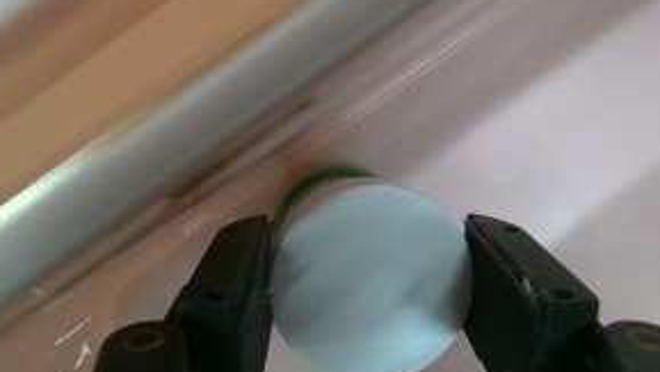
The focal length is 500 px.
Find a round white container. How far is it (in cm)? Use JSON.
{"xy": [368, 284], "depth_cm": 9.3}
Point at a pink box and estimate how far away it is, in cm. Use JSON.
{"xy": [624, 122], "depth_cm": 15.0}
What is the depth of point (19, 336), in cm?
15.1
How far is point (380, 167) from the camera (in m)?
0.148
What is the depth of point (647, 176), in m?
0.154
